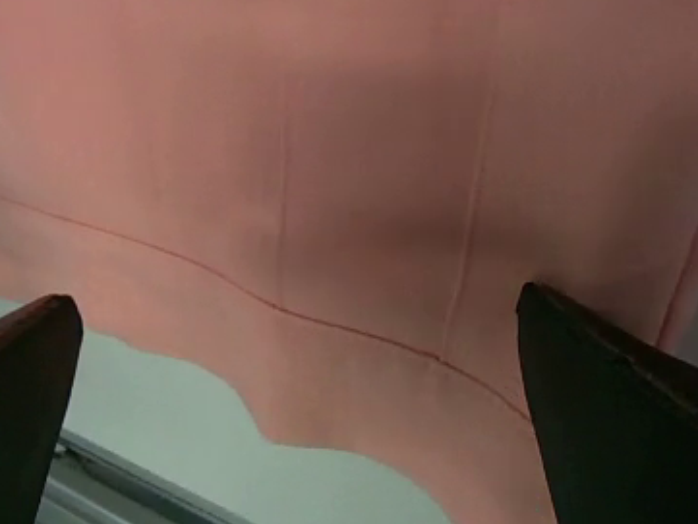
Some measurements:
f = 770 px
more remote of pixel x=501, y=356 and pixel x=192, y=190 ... Pixel x=192, y=190.
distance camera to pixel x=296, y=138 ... 16.5 cm.
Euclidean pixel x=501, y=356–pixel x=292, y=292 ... 5.5 cm.
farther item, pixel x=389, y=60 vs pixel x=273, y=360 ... Pixel x=273, y=360.
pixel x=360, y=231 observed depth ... 17.1 cm.
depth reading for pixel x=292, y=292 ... 19.5 cm.
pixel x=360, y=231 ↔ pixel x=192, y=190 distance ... 5.1 cm.
